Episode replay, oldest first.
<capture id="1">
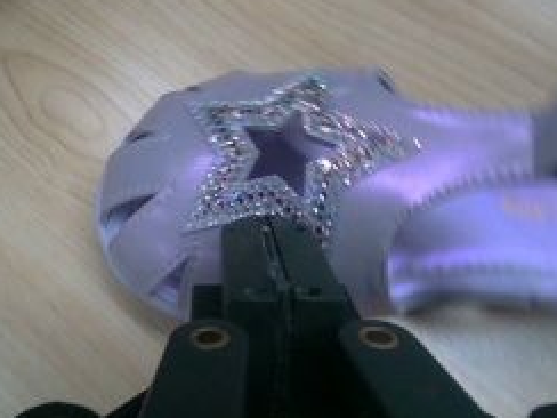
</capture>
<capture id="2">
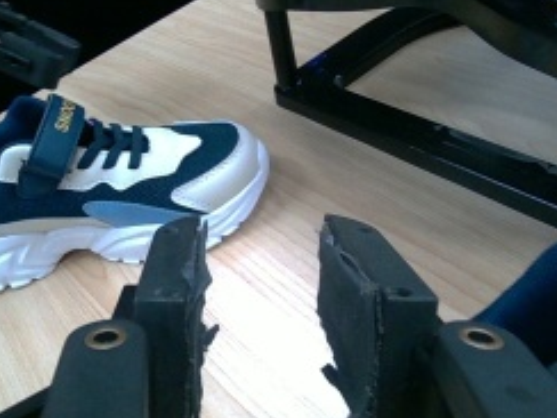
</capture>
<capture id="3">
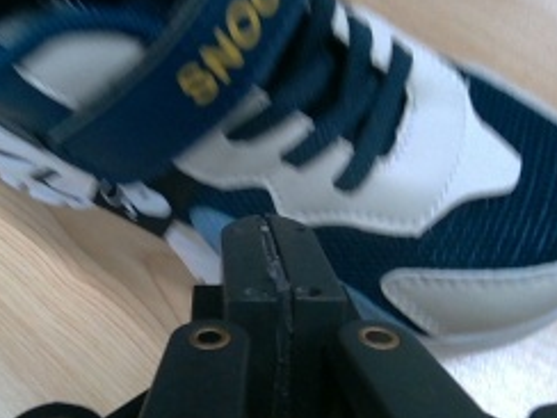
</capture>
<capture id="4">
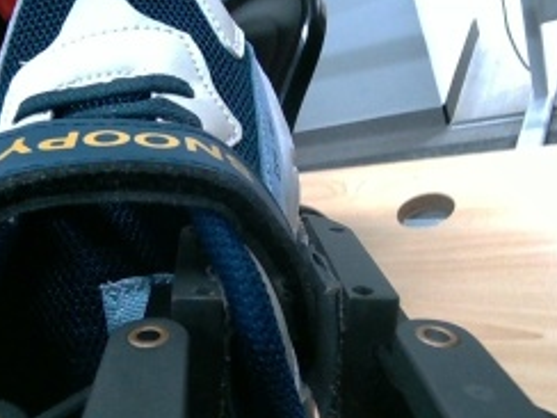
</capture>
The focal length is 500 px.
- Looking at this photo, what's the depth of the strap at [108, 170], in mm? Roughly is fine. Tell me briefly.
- It's roughly 69 millimetres from the lens.
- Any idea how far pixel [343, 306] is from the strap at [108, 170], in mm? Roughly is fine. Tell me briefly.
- Just about 42 millimetres.
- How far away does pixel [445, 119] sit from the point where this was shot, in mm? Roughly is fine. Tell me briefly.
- Somewhere near 1800 millimetres.
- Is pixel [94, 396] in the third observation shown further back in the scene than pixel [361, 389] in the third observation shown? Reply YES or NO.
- YES
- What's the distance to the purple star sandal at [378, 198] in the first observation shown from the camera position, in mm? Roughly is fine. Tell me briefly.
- The purple star sandal at [378, 198] in the first observation shown sits about 116 millimetres away.
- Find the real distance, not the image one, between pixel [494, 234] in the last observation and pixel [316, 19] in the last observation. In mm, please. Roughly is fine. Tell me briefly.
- Approximately 214 millimetres.
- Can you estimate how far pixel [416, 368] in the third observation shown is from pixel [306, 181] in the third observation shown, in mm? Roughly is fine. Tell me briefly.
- Estimated: 77 millimetres.
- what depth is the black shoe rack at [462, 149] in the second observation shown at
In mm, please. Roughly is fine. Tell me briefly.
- I'd estimate 299 millimetres.
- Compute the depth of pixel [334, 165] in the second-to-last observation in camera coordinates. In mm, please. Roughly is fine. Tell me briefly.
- I'd estimate 137 millimetres.
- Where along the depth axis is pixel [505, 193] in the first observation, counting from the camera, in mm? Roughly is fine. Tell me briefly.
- That's 137 millimetres.
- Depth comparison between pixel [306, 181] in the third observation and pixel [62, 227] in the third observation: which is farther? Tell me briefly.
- That's pixel [62, 227] in the third observation.
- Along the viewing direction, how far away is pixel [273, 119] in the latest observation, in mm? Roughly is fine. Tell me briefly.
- I'd estimate 126 millimetres.
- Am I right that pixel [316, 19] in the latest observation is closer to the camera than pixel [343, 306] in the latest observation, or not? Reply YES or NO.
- NO
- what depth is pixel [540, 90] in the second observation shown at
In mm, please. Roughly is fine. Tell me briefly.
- Its depth is about 340 millimetres.
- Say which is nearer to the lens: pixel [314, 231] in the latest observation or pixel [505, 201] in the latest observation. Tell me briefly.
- Looks like pixel [314, 231] in the latest observation.
